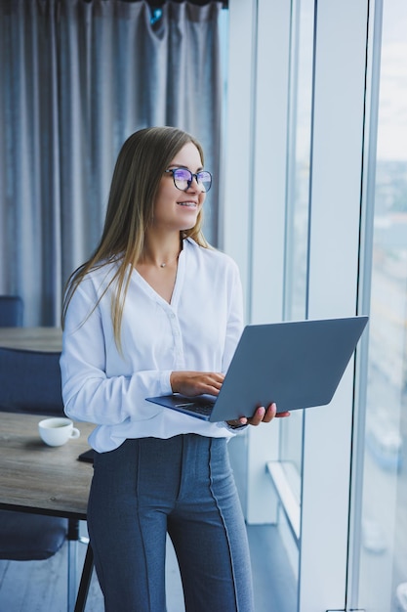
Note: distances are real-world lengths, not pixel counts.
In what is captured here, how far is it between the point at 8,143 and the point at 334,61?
3103 mm

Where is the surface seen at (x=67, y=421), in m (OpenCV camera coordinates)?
(-0.37, 0.32, 1.96)

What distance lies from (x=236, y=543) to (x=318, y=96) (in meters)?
1.15

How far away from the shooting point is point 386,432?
1.72m

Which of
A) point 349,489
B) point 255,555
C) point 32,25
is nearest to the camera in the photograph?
point 349,489

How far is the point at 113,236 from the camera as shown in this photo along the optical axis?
58.1 inches

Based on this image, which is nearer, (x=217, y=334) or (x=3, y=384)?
(x=217, y=334)

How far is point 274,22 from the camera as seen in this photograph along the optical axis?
318 centimetres

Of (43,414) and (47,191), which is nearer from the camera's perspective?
(43,414)

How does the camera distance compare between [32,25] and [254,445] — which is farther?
[32,25]

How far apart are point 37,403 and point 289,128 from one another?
166cm

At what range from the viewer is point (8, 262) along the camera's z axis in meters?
4.54

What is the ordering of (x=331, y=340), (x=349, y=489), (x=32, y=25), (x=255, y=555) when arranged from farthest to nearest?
(x=32, y=25) > (x=255, y=555) > (x=349, y=489) > (x=331, y=340)

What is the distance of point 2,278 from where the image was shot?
452 centimetres

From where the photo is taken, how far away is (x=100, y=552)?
1.39 meters

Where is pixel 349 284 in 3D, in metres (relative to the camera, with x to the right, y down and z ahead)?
(0.39, -0.06, 1.88)

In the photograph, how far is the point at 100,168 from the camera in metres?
4.49

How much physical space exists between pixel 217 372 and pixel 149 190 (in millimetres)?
395

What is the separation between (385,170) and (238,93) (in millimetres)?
2325

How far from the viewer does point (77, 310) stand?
1396 millimetres

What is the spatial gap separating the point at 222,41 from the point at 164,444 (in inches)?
144

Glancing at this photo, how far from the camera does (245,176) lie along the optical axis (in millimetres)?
3934

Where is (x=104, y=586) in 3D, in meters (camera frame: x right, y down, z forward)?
(-0.19, 0.55, 1.39)
